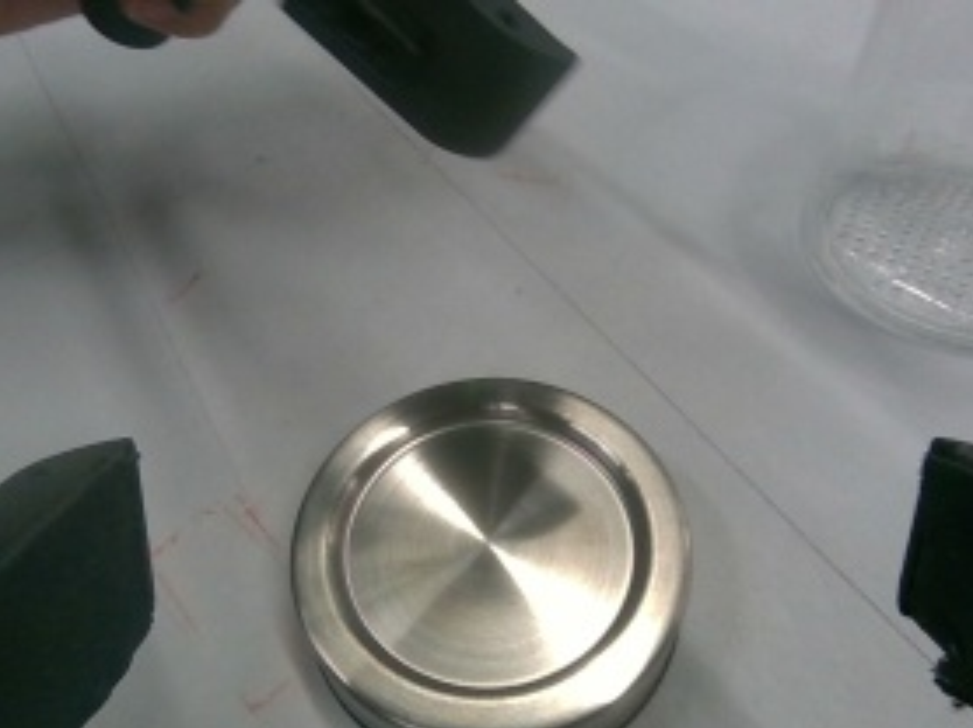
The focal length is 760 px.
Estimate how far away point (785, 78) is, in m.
0.242
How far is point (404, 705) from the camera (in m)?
0.123
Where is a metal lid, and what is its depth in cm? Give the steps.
Position in the image: (495, 554)
Edges: (295, 575), (687, 575)
Apparent size = 687 - 295 = 392 px
Actual size ≈ 6.8 cm
Depth = focal length * actual size / apparent size = 760 * 6.8 / 392 = 13.2 cm
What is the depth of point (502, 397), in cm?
15.4
